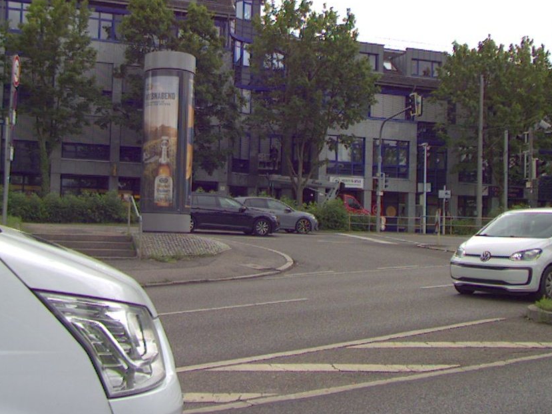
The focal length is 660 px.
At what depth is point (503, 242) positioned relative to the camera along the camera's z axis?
11762 mm

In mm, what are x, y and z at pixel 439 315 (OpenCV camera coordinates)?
(2017, 1310, 8711)

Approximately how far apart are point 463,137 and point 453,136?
5.37 metres

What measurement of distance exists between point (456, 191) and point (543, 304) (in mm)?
48618

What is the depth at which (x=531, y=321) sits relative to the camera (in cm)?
836

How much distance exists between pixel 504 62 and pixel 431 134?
7313 millimetres

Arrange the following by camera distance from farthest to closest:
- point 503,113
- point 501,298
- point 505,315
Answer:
1. point 503,113
2. point 501,298
3. point 505,315

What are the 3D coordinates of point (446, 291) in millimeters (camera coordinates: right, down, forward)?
(2763, 1347, 11447)

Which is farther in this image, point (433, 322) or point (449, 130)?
point (449, 130)

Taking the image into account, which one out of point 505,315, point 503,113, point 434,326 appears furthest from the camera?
point 503,113

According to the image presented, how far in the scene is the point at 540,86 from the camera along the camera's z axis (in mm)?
50597

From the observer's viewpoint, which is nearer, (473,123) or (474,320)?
(474,320)

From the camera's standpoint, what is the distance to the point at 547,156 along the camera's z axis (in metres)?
52.7

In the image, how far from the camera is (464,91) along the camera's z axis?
48372mm

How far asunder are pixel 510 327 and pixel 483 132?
4327cm

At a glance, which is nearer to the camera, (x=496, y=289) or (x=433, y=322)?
(x=433, y=322)

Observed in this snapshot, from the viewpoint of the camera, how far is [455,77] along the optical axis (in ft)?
155

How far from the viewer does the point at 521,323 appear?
838 cm

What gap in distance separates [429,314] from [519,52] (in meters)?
44.4

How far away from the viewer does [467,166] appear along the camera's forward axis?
175 ft

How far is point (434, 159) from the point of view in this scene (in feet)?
179

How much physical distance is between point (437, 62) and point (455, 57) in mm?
1729

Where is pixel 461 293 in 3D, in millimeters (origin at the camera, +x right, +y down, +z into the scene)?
(2965, 1348, 11331)
